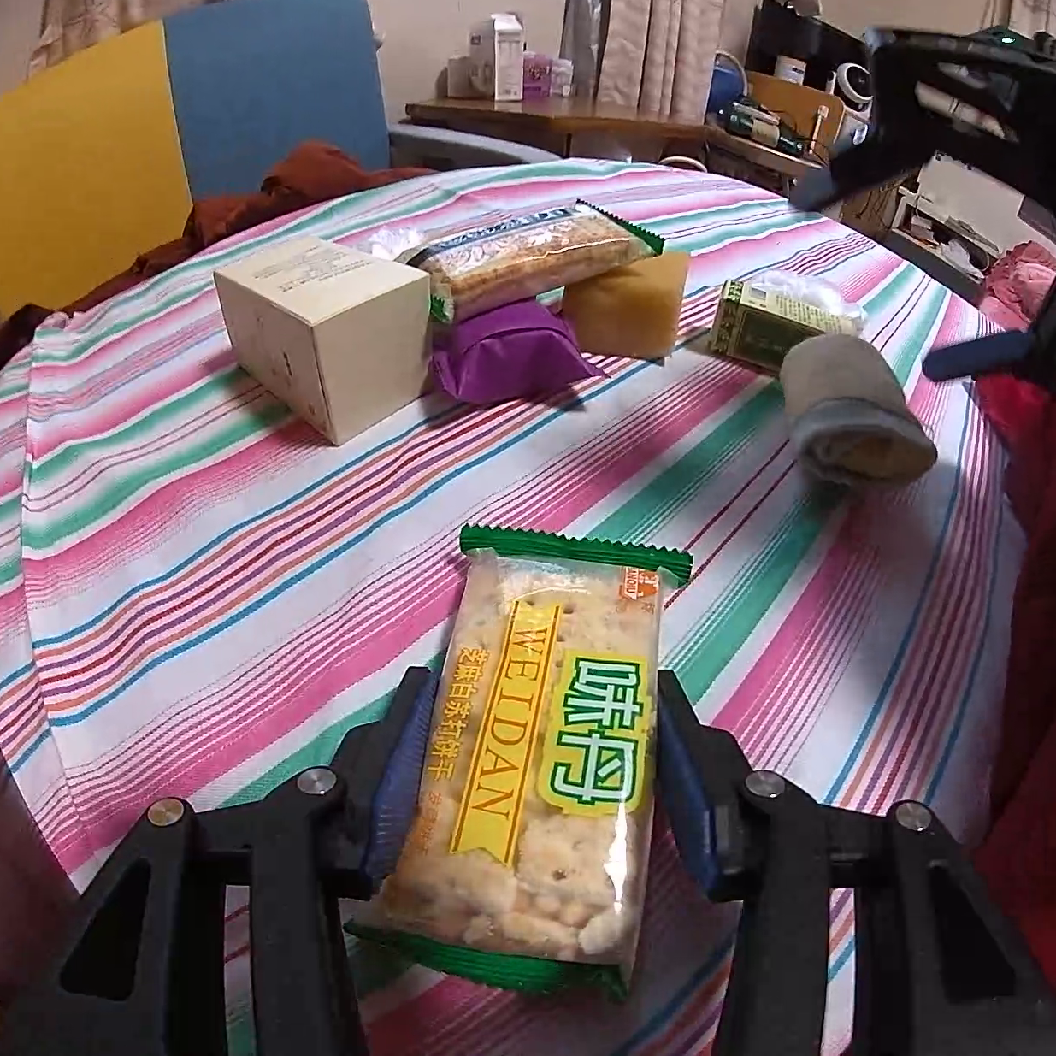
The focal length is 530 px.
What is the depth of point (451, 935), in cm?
7.3
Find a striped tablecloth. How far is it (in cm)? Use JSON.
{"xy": [227, 545], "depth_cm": 15.8}
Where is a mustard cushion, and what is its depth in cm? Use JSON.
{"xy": [627, 305], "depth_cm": 23.0}
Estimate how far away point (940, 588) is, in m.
0.165
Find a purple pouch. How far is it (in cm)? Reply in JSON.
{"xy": [508, 349], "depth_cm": 20.0}
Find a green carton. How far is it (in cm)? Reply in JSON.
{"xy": [764, 332], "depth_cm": 23.5}
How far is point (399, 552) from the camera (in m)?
0.163
